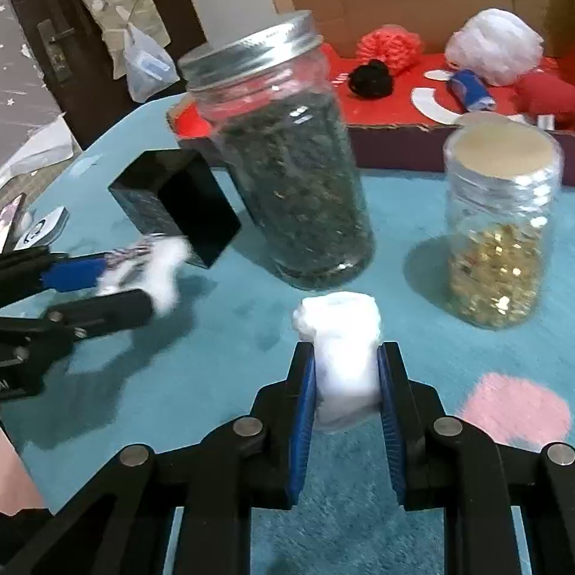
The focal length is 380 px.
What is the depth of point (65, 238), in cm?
33.1
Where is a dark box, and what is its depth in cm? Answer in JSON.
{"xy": [177, 206], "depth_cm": 20.0}
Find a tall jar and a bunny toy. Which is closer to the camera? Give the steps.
Tall jar: at (292, 162), depth ≈ 14.3 cm
Bunny toy: at (153, 265), depth ≈ 17.4 cm
Comparison: 14.3 < 17.4
Answer: tall jar
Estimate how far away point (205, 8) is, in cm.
138.5
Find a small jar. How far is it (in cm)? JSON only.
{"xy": [498, 230], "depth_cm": 11.7}
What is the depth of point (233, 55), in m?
0.109
